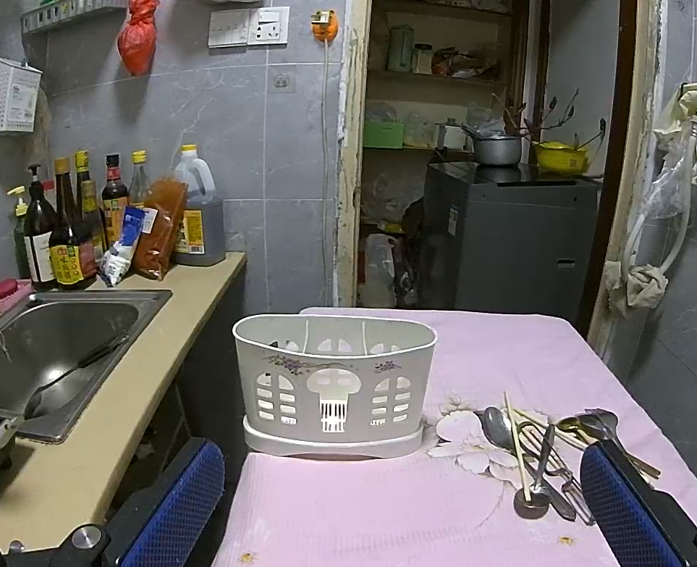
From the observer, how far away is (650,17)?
2.521 feet

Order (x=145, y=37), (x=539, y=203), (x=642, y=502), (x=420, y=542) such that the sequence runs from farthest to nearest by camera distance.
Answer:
(x=539, y=203) > (x=145, y=37) > (x=420, y=542) > (x=642, y=502)

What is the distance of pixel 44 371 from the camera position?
2.357 feet

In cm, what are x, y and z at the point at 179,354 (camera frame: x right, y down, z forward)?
(-23.9, 9.5, 59.3)

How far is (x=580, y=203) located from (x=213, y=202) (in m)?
1.15

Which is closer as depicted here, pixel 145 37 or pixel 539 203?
pixel 145 37

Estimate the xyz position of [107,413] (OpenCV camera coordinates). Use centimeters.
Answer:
(-29.2, 14.6, 46.1)

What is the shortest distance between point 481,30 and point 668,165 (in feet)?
5.09

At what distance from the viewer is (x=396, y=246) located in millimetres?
2127

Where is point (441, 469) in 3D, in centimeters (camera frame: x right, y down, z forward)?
(8.8, 18.2, 40.4)

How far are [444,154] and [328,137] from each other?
4.244 feet

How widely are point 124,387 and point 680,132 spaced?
115.2 centimetres

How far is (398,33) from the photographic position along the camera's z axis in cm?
194.9

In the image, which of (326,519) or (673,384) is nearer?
(326,519)

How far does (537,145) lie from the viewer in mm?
1445

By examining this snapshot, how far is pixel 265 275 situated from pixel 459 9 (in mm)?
1752

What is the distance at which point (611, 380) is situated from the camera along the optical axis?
0.55m

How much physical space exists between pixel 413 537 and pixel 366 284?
1.65 m

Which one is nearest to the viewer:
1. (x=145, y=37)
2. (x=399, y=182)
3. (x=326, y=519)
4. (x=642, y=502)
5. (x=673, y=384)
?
(x=642, y=502)

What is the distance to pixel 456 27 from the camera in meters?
1.96

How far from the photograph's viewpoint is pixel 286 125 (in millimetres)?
900

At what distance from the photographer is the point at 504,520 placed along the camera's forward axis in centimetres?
33.6

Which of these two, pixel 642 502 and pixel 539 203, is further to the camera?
pixel 539 203
